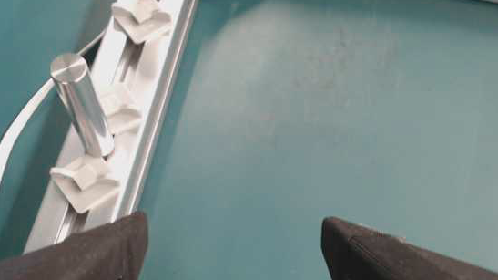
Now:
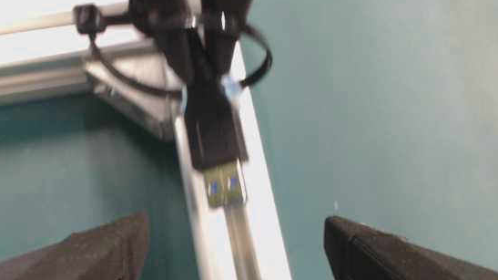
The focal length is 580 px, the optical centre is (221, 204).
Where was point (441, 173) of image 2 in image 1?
out of view
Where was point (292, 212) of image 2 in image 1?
out of view
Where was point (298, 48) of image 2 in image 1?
out of view
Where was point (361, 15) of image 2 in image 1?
out of view
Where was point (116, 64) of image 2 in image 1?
out of view
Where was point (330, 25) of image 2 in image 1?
out of view
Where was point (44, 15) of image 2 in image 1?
out of view
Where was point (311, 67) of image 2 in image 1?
out of view
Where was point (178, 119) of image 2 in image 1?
out of view
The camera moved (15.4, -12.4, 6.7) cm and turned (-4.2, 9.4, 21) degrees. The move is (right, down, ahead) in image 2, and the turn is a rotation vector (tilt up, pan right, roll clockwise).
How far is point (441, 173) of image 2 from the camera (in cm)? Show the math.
Match in image 1: out of view, so can't triangulate
Depth ~ 23.2 cm
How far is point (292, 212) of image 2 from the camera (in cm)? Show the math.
Match in image 1: out of view, so can't triangulate
Depth ~ 22.5 cm
